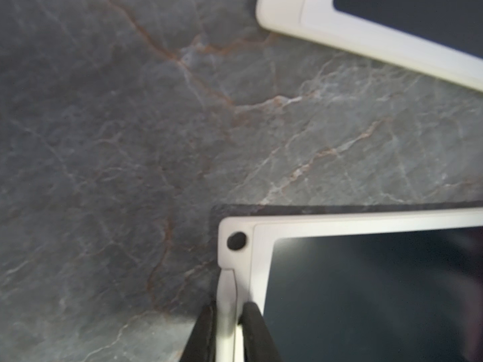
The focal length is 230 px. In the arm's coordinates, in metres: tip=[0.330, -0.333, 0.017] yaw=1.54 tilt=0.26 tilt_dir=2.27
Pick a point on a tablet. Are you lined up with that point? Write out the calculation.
Tablet: at (387, 296)
Going straight down, the gripper lands at: (222, 315)
Gap right in the image ≈ 0.078 m
Gap up in the image ≈ -0.001 m
Image right, in the arm's axes = (cos(yaw), sin(yaw)) = (cos(1.54), sin(1.54)) = (0.031, 1.000)
Image up, in the arm's axes = (-sin(yaw), cos(yaw)) = (-1.000, 0.031)
Move = gap right × image right + gap up × image up = 0.078 × (0.031, 1.000) + (-0.001) × (-1.000, 0.031) = (0.003, 0.078) m
Goal = tip + move = (0.330, -0.333) + (0.003, 0.078) = (0.333, -0.255) m
Distance to move = √(0.003² + 0.078²) = 0.078 m
Lined up (within 0.02 m)? 0.078 ≥ 0.02, so no
